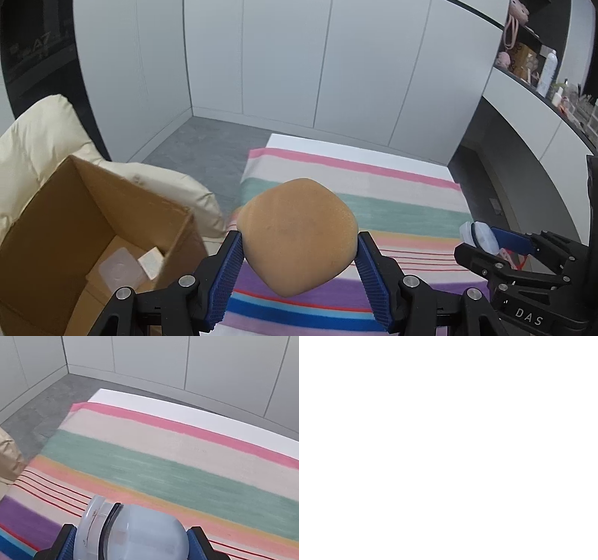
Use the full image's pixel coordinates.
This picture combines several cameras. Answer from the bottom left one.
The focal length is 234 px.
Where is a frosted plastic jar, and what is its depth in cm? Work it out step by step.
Location: (132, 542)
Edges: (77, 527), (187, 554)
Apparent span = √((187 − 77)² + (554 − 527)²) = 113 px
Physical span ≈ 5.6 cm
Depth = focal length × physical span / apparent span = 234 × 5.6 / 113 = 11.6 cm
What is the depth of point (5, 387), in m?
1.189
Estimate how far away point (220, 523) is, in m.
0.344
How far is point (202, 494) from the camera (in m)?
0.378
